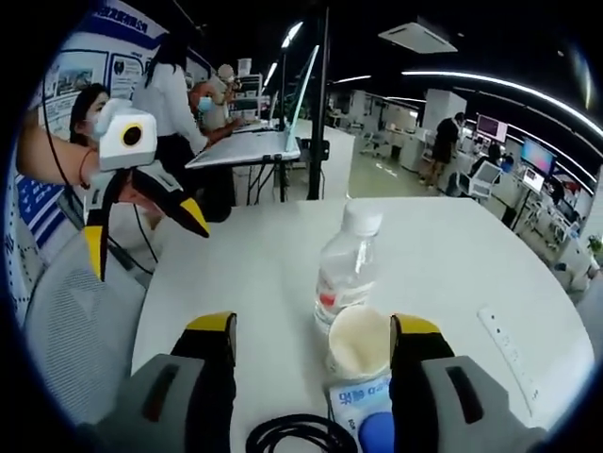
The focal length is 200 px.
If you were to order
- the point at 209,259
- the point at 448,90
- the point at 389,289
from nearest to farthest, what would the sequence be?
the point at 389,289
the point at 209,259
the point at 448,90

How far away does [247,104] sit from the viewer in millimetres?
3697

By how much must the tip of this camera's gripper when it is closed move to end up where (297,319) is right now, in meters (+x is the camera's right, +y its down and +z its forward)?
(-0.030, 0.070, 0.130)

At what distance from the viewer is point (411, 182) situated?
10.009 ft

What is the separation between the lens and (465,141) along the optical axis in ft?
10.804

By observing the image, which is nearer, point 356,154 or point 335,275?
point 335,275

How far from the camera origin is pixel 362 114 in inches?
181.96

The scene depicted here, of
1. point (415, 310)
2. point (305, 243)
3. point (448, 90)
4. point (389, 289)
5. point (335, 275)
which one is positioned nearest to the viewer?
point (335, 275)

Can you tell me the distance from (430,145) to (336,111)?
2.852m

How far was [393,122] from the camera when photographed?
442.4 centimetres

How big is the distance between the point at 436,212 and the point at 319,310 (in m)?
0.551

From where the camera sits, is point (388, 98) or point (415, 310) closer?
point (415, 310)

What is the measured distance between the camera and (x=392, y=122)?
4431 mm

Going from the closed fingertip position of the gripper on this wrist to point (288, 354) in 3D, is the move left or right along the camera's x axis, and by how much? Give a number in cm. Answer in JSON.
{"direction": "left", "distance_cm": 3.9}

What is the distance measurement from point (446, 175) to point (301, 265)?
3457mm

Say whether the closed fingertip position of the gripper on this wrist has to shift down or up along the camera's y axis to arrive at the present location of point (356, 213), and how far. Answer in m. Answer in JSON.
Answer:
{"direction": "up", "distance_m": 0.068}

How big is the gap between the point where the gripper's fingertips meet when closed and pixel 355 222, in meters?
0.072

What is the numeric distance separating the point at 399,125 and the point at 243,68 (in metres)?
4.066

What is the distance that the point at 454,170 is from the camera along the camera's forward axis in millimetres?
2532

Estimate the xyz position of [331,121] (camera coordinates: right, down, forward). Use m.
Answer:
(0.546, -2.883, 4.743)

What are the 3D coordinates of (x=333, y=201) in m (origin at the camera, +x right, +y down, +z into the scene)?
(0.063, -0.079, 0.558)

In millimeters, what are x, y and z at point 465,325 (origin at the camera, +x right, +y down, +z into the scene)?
(267, 164, 235)

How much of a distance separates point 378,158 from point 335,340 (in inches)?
184.60

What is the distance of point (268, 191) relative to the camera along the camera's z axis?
184.1 cm

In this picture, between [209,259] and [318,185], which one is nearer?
[209,259]

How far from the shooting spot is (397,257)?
37.8 centimetres

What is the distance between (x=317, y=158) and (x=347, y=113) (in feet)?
16.790
